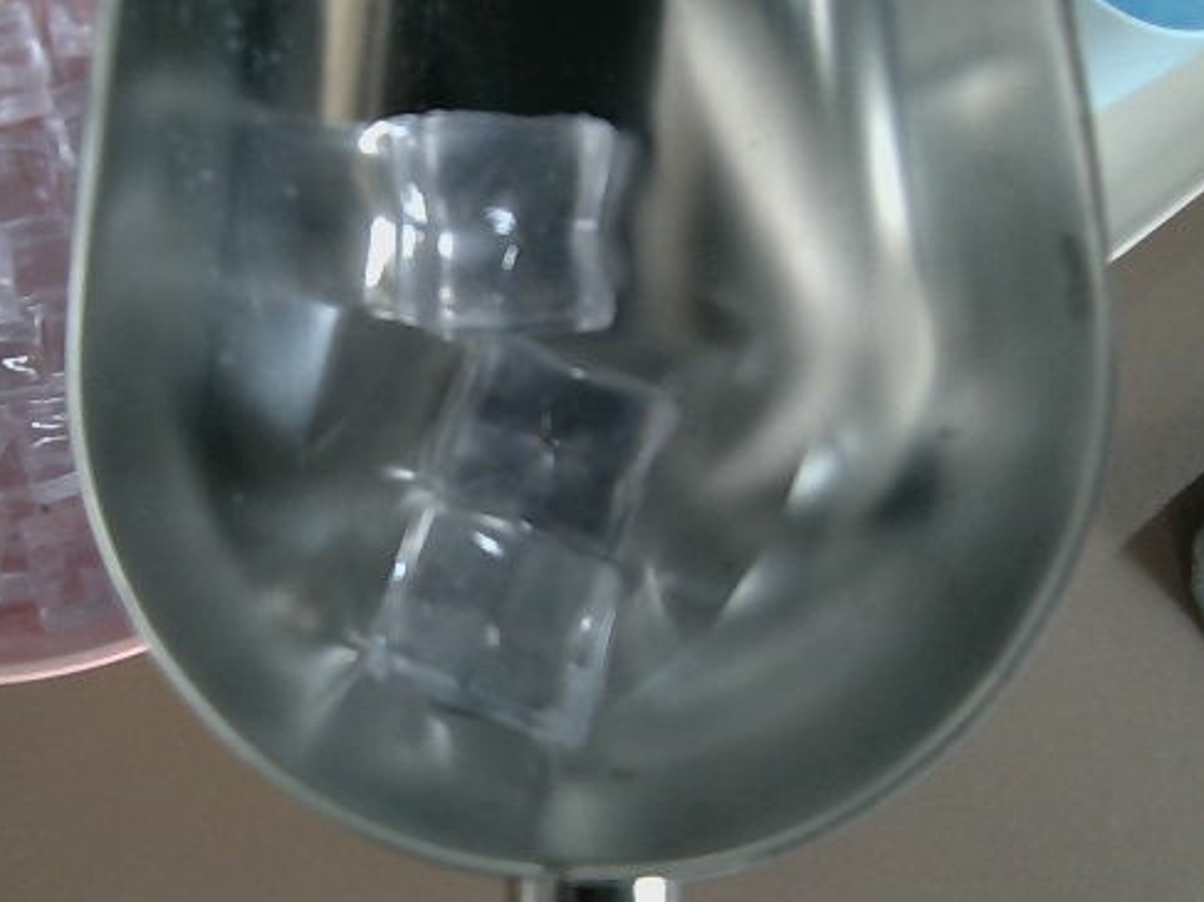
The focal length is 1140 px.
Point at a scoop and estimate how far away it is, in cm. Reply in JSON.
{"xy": [861, 300], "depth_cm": 14.3}
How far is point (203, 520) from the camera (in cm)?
12.5
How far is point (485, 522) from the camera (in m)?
0.132
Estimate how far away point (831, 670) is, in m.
0.126
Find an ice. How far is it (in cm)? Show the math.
Location: (498, 614)
Endpoints: (388, 584), (604, 656)
Span in the image = sqrt((604 - 388)^2 + (656 - 584)^2) = 228 px
Actual span ≈ 2.5 cm
Distance from the camera = focal length * actual span / span in the image = 1140 * 2.5 / 228 = 12.5 cm
